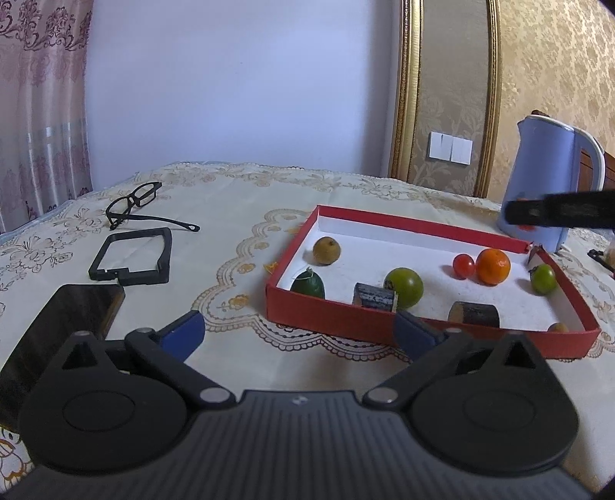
camera to the brown fruit seen at (326, 250) distance pls
In centimetres, please. Format: JSON
=> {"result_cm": 28.4}
what depth is the red-walled tray seen at (331, 312) at
In centimetres, please. Format: JSON
=> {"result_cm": 19.2}
What depth would a depth sensor at the camera report for the small red tomato seen at (463, 266) in centimetres? Format: JSON
=> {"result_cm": 27.4}
the camera and the spot at pixel (138, 120) less than 50 centimetres apart? Format: JSON
=> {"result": false}
